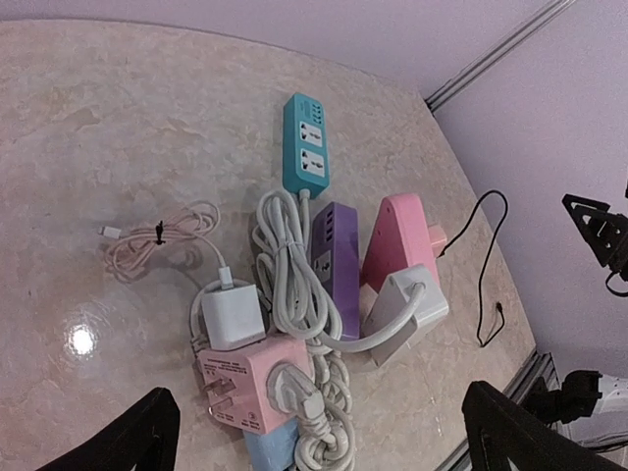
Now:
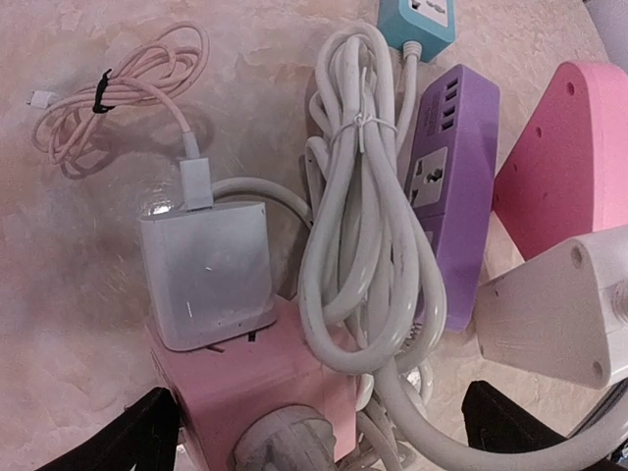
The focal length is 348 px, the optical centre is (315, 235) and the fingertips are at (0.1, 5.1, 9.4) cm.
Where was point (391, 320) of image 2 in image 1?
[318, 320]
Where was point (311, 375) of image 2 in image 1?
[290, 349]
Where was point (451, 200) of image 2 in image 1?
[336, 278]
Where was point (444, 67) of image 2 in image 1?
[324, 200]
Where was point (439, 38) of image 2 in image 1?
[320, 185]
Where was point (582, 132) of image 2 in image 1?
[396, 231]
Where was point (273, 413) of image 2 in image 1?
[280, 365]
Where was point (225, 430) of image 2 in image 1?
[263, 372]
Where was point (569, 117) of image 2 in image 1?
[390, 224]
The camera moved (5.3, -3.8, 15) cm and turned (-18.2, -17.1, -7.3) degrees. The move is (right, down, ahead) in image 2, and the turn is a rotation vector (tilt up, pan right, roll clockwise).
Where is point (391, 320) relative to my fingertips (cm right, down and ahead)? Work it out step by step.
In image 1: (318, 320)
Lens distortion: small
With the camera's turn undone = (318, 320) rotated by (18.2, 17.1, 7.3) degrees = (420, 215)
Parallax in y = 215 − 320 = -105 px
Pixels from centre = 215 − 235 = -20 px
Depth = (focal length × move down − pixels from centre × move ahead) / parallax = (348 × (-3.8) − (-20) × 15) / (-105) = (-1322.4 − (-300)) / (-105) = -1022.4 / (-105) = 9.7 cm
Right of the camera = (x − centre x) × depth / focal length = (391 − 315) × 9.7 / 348 = 2.1 cm
Down from the camera = (y − centre y) × depth / focal length = (320 − 235) × 9.7 / 348 = 2.4 cm
From the fingertips = (right, down, depth) − fingertips = (2.1, 2.4, 9.7) − (0.1, 5.1, 9.4) = (2.0, -2.7, 0.3) cm
Between the fingers? no
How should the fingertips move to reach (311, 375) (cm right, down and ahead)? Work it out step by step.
In image 1: (290, 349)
Lens distortion: small
With the camera's turn undone = (290, 349) rotated by (18.2, 17.1, 7.3) degrees = (387, 238)
Parallax in y = 238 − 375 = -137 px
Pixels from centre = 238 − 235 = 3 px
Depth = (focal length × move down − pixels from centre × move ahead) / parallax = (348 × (-3.8) − 3 × 15) / (-137) = (-1322.4 − 45) / (-137) = -1367.4 / (-137) = 10.0 cm
Right of the camera ≈ -0.1 cm
Down from the camera ≈ 4.2 cm
From the fingertips = (right, down, depth) − fingertips = (-0.1, 4.2, 10.0) − (0.1, 5.1, 9.4) = (-0.2, -0.9, 0.6) cm
Between the fingers? maybe
